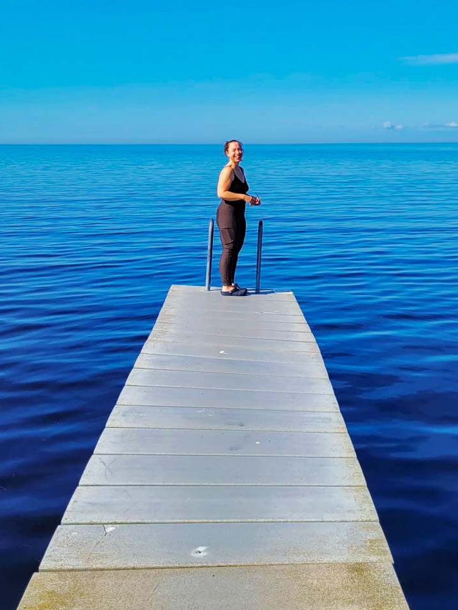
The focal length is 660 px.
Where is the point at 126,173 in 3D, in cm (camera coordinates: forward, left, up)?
(6169, 956, 1233)

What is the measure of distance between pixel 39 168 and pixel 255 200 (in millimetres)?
64958

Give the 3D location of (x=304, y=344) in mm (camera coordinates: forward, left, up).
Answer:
(7777, -884, -459)

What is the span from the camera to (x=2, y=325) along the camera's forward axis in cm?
1106

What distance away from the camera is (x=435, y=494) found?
5.86 metres

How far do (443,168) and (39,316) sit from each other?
64787 millimetres

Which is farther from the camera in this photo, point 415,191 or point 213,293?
point 415,191

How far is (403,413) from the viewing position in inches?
301

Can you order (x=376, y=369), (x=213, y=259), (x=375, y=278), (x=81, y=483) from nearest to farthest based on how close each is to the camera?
1. (x=81, y=483)
2. (x=376, y=369)
3. (x=375, y=278)
4. (x=213, y=259)

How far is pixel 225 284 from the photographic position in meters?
10.4

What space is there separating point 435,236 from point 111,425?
18.1 metres

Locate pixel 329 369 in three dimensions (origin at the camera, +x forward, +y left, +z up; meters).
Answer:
(9.14, -1.39, -0.89)

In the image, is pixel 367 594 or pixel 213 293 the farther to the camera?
pixel 213 293

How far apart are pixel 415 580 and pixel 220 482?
1.63m

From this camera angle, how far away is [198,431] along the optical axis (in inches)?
203

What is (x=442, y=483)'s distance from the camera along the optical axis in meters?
6.03

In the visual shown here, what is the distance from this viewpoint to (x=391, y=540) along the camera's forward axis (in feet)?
17.1

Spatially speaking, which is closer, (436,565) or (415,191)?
(436,565)

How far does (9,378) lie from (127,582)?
223 inches

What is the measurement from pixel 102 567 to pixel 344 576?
126 centimetres

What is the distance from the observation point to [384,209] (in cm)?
2907

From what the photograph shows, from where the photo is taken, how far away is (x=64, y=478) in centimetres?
606

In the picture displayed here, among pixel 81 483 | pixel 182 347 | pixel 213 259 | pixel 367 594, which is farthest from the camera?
pixel 213 259
